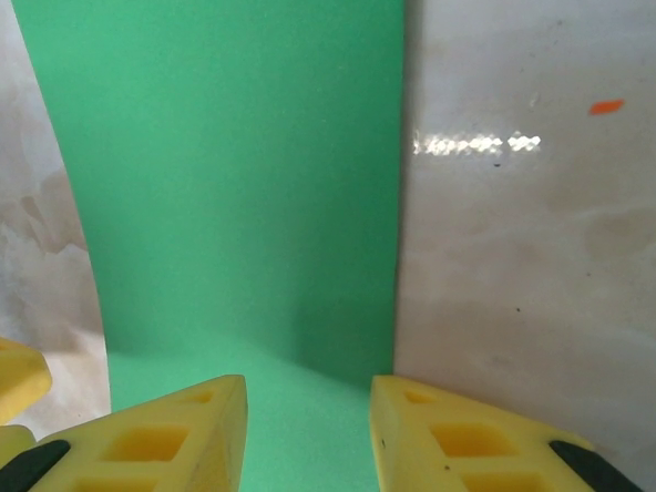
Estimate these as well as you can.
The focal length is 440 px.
To get my fingers lined up with the small orange fleck, which way and how far do I move sideways, in metres? Roughly is fine.
right by 0.04
does the gripper need to shift right to line up with the green sheet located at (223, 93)
Return a boolean.
False
need the TCP aimed at the small orange fleck, camera frame up or down?
up
Suppose you drive the end effector forward by 0.02 m. Would you still come up short of the green sheet? Return a boolean.
True
